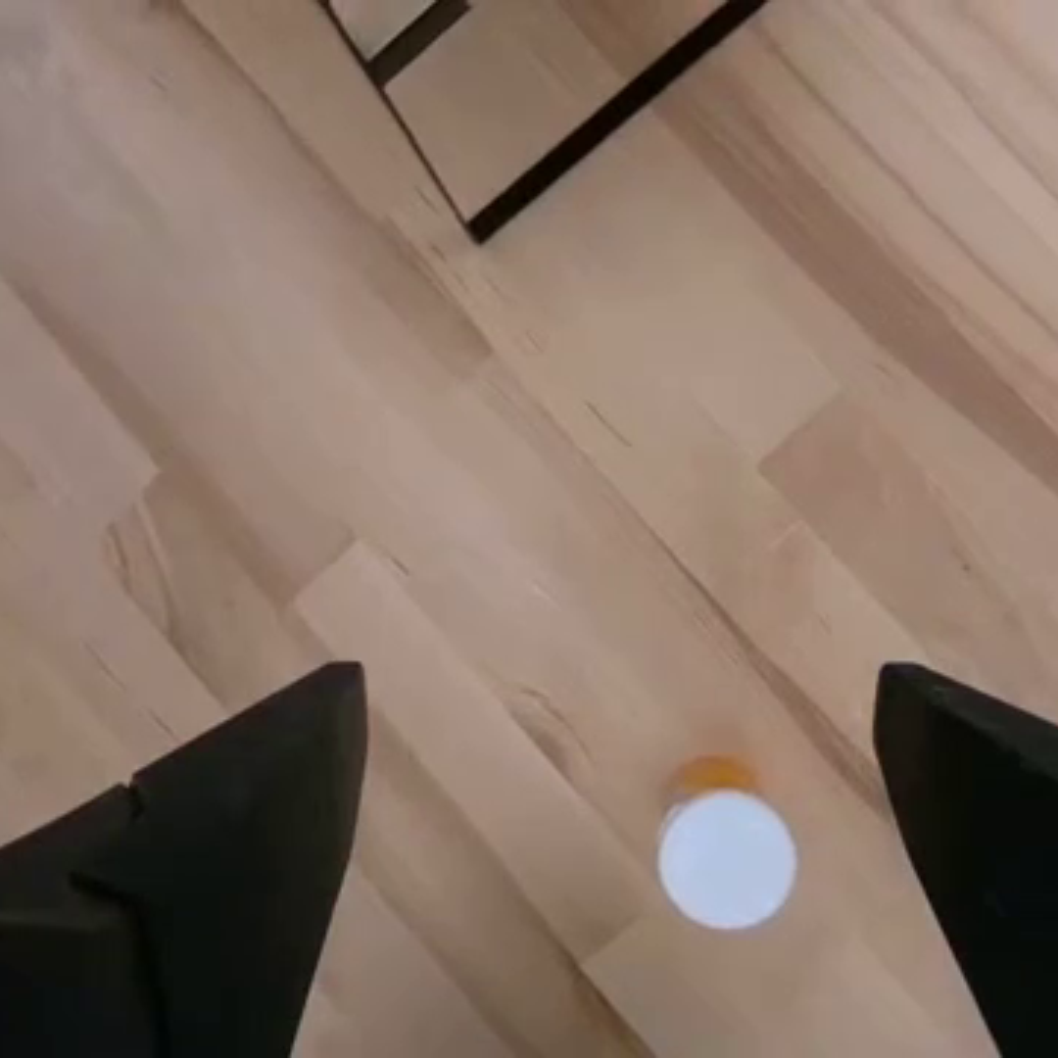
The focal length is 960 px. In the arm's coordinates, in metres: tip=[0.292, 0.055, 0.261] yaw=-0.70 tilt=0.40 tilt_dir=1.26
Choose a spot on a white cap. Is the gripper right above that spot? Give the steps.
White cap: at (730, 850)
Going straight down, the gripper lands at: (680, 592)
Gap right in the picture: about 0.018 m
Gap up in the picture: about -0.082 m
Picture right, in the arm's axes = (cos(yaw), sin(yaw)) = (cos(-0.70), sin(-0.70)) = (0.765, -0.644)
Picture up, in the arm's axes = (-sin(yaw), cos(yaw)) = (0.644, 0.765)
Move = gap right * picture right + gap up * picture up = 0.018 * (0.765, -0.644) + (-0.082) * (0.644, 0.765) = (-0.039, -0.074) m
Target = tip + move = (0.292, 0.055) + (-0.039, -0.074) = (0.253, -0.019) m
Distance to move = sqrt((-0.039)^2 + (-0.074)^2) = 0.084 m
Lined up (within 0.02 m)? 0.084 >= 0.02, so no
